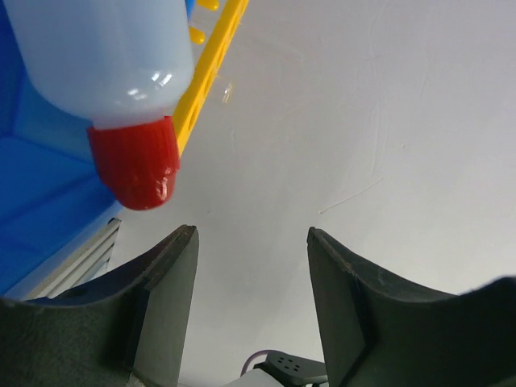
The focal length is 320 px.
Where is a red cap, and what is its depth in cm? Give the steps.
Location: (137, 157)
Edges: (130, 126), (142, 209)
Size in pixels = √((142 − 130)² + (209 − 126)²) = 84 px
Physical size ≈ 3.2 cm
Distance from the camera = focal length × physical size ÷ size in pixels = 320 × 3.2 ÷ 84 = 12.2 cm
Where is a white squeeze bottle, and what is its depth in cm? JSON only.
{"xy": [110, 60], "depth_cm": 9.7}
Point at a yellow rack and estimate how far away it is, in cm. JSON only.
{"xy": [190, 104], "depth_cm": 21.6}
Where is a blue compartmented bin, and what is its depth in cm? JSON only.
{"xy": [56, 201], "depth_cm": 12.0}
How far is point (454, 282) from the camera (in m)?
0.579
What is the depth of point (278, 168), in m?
0.486
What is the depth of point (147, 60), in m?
0.103
